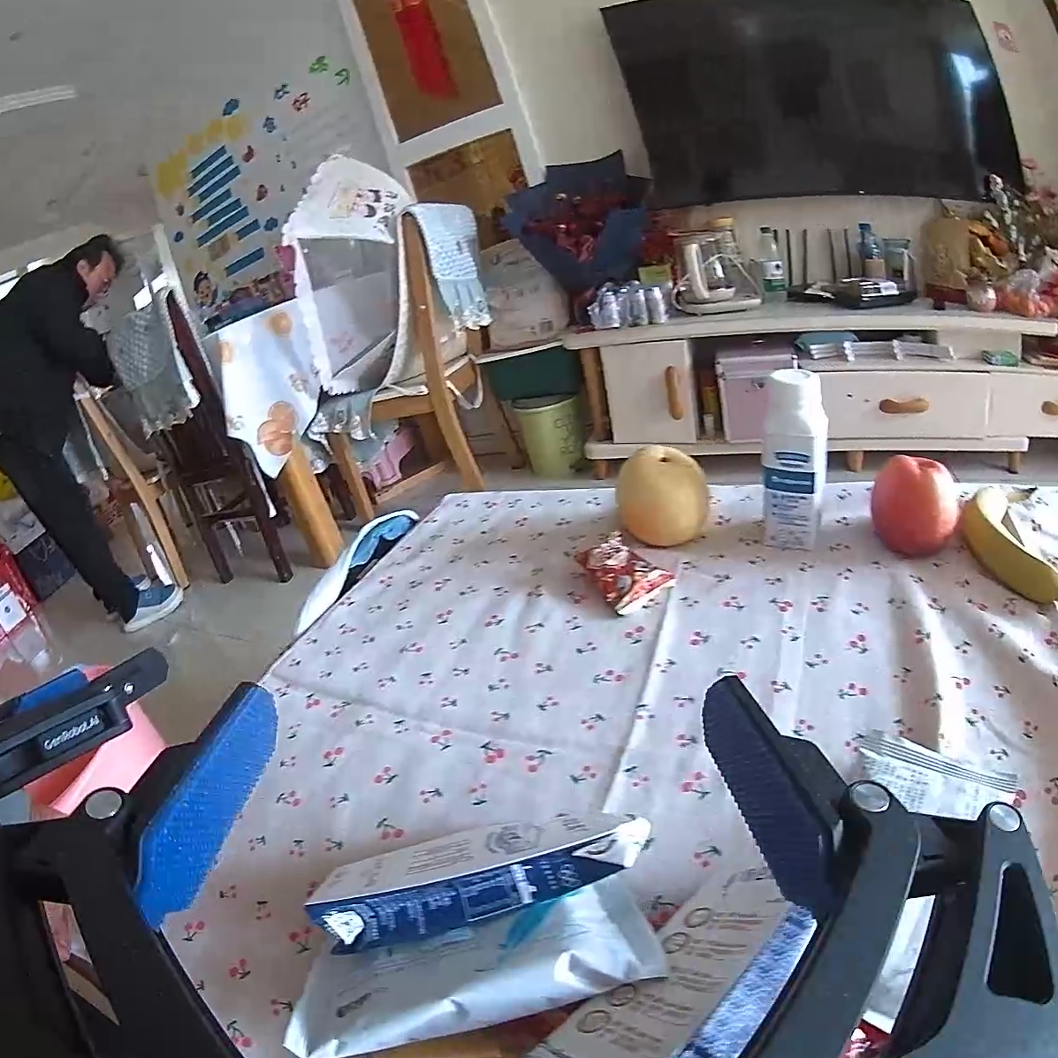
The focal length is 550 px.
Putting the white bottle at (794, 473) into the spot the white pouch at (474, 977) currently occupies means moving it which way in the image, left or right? left
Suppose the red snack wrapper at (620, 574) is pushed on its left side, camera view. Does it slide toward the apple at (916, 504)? yes
